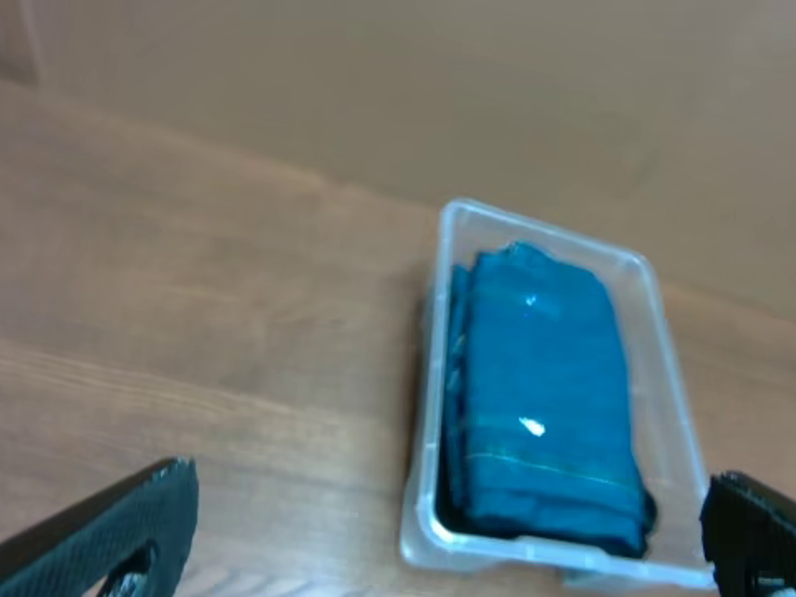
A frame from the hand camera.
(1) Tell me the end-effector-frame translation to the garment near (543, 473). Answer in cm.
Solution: In the gripper frame, the offset from the fingertips to the garment near (543, 473) is 7.6 centimetres right, 26.7 centimetres down and 28.2 centimetres forward.
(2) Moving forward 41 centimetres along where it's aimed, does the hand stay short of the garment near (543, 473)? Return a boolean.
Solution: False
